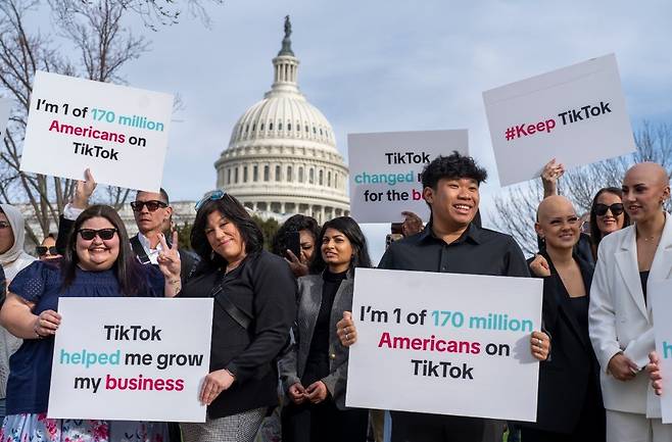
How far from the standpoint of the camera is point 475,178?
4.07 meters

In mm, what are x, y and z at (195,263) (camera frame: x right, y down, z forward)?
(-831, 254, 5066)

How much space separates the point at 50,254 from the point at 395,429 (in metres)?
5.02

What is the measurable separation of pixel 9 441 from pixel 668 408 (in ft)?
9.74

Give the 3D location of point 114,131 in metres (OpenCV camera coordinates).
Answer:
(-1.42, -0.58, 5.50)

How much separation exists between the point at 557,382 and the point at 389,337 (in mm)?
1071

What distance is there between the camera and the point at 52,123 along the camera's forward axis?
5.46 metres

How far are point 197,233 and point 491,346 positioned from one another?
5.24 feet

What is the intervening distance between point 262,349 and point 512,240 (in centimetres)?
129

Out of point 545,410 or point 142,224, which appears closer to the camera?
point 545,410

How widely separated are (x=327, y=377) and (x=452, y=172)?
151 cm

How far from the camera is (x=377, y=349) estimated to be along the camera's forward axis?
3924 millimetres

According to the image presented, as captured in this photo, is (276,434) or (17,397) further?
(276,434)

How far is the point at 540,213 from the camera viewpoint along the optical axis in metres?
4.71

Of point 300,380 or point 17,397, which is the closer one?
point 17,397

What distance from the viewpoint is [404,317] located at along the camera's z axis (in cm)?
391

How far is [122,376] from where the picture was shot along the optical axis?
406 centimetres

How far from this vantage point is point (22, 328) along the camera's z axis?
4.04 meters

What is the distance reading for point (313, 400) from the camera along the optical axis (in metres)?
4.83

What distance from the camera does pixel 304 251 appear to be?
611cm

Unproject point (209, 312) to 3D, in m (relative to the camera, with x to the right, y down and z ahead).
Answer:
(-0.59, 0.43, 3.99)
